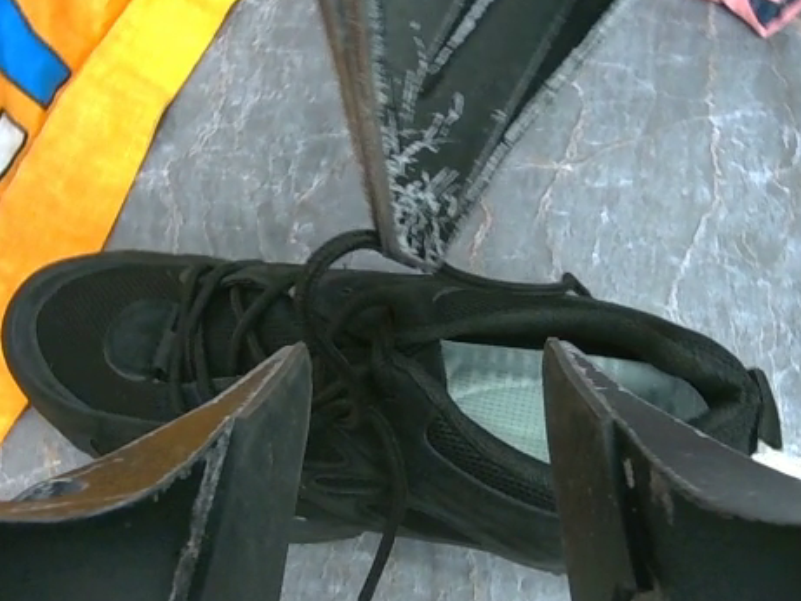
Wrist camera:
Give the lateral move that would center the gripper on the shoe at <120, 341>. (in inches)

4.1 in left.

How far does the TCP still need to travel forward to reach the level of the shoe at <120, 341> (inches)?

Roughly 1.9 in.

